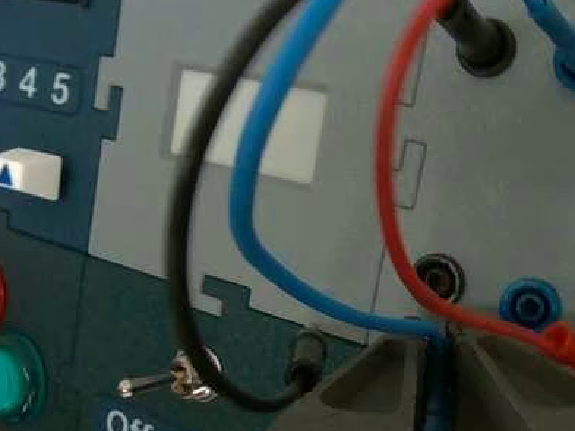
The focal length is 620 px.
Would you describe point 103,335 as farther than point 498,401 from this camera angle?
Yes

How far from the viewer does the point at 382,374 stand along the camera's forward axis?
10.0 cm

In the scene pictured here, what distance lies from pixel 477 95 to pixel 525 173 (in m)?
0.02

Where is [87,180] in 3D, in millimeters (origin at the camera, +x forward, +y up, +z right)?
(209, 11, -61)

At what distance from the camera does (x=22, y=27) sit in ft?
0.73

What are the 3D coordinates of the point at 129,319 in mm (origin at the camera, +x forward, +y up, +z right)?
(201, -32, -47)

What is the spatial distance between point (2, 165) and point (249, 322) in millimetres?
91

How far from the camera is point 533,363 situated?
0.323 feet

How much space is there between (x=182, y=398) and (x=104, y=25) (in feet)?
0.38

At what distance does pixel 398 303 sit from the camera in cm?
15.3

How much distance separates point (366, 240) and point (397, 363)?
5.7cm

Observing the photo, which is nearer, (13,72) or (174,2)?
(174,2)

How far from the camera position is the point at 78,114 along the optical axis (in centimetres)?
21.0

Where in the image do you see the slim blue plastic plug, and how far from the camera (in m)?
[436,411], 0.127 m

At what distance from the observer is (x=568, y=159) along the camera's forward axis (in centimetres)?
13.1

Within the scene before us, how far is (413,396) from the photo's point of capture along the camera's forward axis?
0.09 metres

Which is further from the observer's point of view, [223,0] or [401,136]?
[223,0]

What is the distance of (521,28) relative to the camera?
13.5 centimetres
